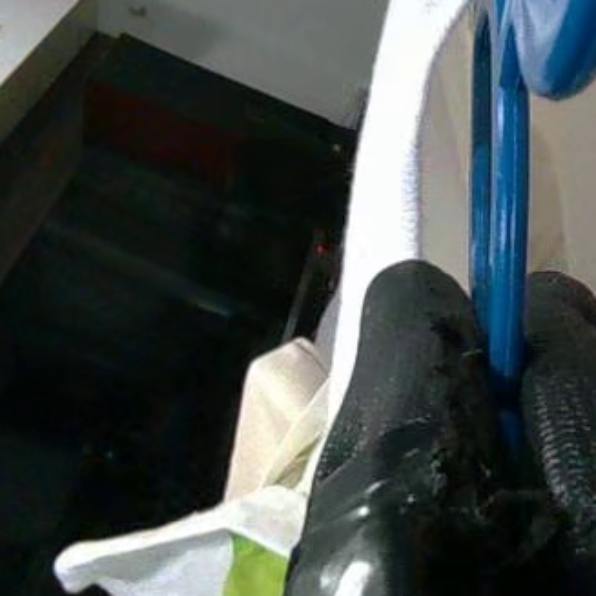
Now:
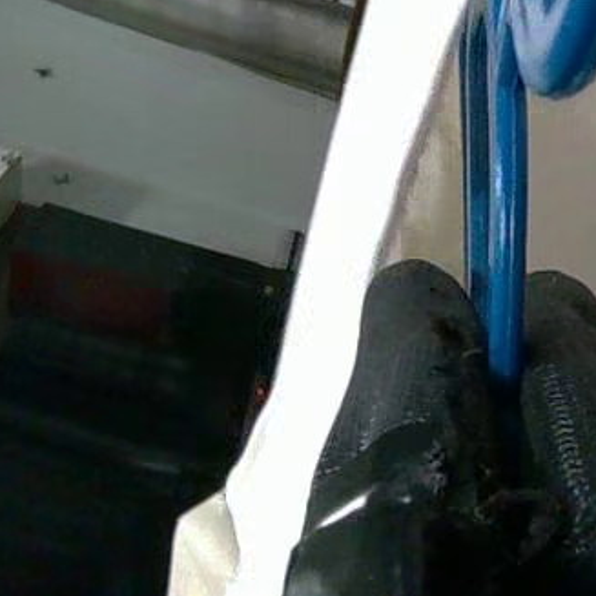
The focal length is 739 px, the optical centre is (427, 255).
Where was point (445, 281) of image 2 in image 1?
on the gripper
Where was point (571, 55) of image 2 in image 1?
on the gripper
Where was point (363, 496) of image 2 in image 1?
on the gripper
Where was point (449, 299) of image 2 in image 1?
on the gripper
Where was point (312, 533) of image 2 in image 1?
on the gripper
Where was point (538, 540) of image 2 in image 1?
on the gripper
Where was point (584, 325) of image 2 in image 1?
on the gripper
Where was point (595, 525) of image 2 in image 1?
on the gripper
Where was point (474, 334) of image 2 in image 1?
on the gripper
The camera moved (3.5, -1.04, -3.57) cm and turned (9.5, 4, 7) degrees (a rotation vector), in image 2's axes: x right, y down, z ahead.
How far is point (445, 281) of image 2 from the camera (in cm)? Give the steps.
Same point in image 1: it moves with the camera, so can't triangulate
Estimated depth ≈ 8.7 cm
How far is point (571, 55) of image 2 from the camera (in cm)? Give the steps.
Same point in image 1: it moves with the camera, so can't triangulate
Estimated depth ≈ 5.6 cm
